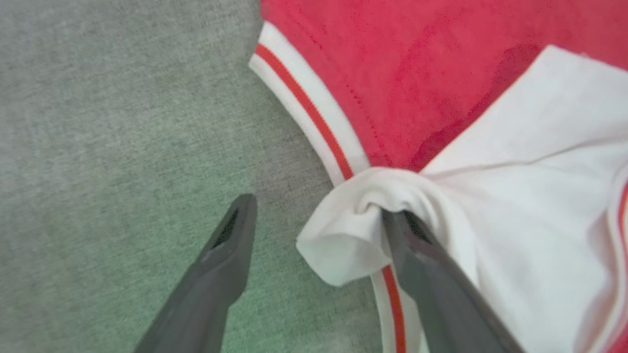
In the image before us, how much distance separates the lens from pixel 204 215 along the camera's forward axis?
0.425 ft

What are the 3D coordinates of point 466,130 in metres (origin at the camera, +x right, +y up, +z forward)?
(0.062, 0.019, 0.128)

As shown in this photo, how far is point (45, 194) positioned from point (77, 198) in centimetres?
1.4

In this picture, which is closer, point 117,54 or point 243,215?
point 243,215

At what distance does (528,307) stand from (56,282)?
6.98 inches

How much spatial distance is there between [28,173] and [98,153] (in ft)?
0.097

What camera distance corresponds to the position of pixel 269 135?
0.132 meters

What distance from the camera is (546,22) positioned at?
0.446ft

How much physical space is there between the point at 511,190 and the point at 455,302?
0.073 metres

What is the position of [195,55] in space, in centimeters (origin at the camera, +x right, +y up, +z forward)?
(-5.1, 5.2, 13.4)

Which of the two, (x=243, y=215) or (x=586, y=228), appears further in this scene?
(x=586, y=228)

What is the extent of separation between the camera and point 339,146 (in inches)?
4.88

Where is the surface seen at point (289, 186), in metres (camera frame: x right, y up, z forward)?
(-0.010, -0.004, 0.131)

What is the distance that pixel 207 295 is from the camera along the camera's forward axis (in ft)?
0.233

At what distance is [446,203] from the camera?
101 millimetres

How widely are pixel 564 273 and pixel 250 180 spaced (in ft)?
0.411

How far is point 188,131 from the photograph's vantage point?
131mm

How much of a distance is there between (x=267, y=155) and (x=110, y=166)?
0.207 feet

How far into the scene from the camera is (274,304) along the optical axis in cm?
12.9

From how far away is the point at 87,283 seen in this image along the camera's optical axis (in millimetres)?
128

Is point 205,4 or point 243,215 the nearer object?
point 243,215
